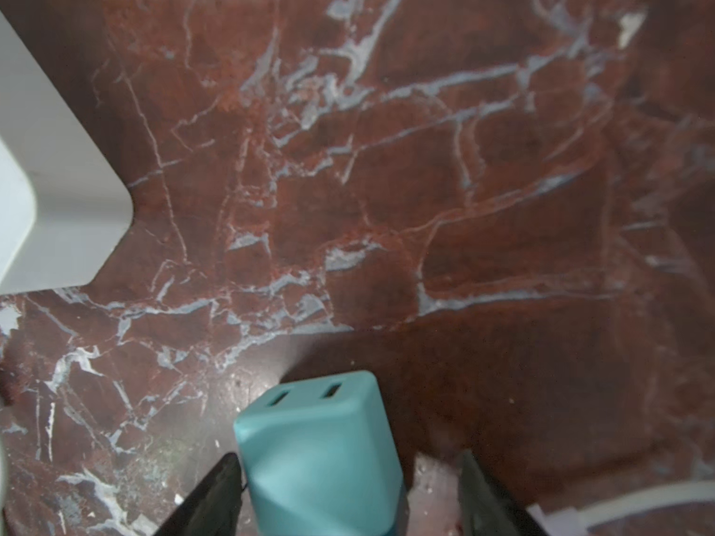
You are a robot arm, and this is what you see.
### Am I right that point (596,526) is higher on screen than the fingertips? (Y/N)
N.

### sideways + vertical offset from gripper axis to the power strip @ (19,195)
The alignment correction needed for the power strip @ (19,195) in gripper coordinates is 10 centimeters to the left and 7 centimeters up.

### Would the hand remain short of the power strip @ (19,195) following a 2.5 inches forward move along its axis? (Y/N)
N

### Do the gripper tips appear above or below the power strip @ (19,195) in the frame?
The gripper tips appear below the power strip @ (19,195) in the frame.

